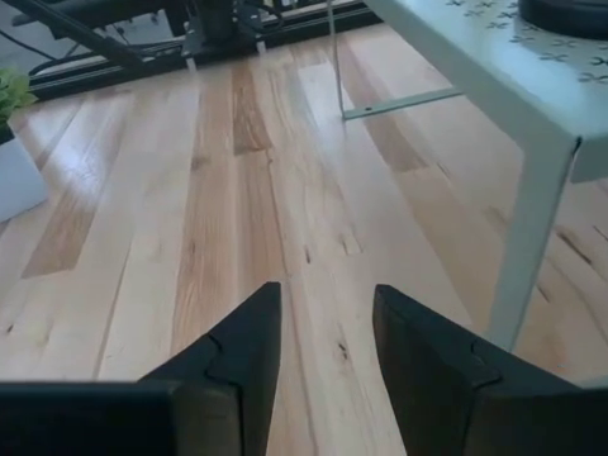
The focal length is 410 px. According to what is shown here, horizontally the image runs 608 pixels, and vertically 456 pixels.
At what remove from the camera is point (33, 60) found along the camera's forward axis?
2.305 ft

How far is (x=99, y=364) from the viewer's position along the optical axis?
0.815 ft

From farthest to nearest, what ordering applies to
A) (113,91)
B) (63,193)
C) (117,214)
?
(113,91) > (63,193) > (117,214)

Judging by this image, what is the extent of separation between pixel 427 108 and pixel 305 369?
0.302m

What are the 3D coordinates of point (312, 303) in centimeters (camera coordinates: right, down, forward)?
(0.5, 4.7, 26.0)

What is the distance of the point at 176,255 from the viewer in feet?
1.027

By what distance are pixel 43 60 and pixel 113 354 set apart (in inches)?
26.99

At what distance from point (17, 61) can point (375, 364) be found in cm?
77.0

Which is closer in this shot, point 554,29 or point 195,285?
point 554,29

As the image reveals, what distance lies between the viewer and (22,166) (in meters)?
0.369

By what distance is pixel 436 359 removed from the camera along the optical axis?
0.068m

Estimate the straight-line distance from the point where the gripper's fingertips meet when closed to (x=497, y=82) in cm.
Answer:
7.4

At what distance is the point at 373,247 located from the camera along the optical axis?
288mm

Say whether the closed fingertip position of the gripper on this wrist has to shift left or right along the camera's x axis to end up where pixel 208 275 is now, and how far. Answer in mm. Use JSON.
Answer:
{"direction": "left", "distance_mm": 75}

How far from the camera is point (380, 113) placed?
427 mm

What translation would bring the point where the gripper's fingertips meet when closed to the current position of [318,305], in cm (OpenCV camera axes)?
(0.3, 2.9, 14.9)

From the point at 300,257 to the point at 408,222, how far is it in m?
0.082

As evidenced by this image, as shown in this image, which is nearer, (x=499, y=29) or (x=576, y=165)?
(x=576, y=165)

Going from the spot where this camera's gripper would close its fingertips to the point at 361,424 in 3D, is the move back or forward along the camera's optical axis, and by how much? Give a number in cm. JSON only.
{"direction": "forward", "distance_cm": 9.2}

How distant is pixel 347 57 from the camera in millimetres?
554

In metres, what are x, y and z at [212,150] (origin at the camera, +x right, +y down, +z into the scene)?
(-0.095, -0.080, 0.424)

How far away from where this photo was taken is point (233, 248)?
30.8 centimetres

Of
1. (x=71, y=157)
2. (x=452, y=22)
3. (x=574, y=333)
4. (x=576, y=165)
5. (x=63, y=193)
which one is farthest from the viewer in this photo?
(x=71, y=157)

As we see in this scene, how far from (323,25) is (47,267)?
515mm

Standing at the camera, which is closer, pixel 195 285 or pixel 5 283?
pixel 195 285

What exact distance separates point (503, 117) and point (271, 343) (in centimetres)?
8.5

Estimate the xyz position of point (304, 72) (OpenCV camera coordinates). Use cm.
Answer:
(0.0, -20.1, 53.7)
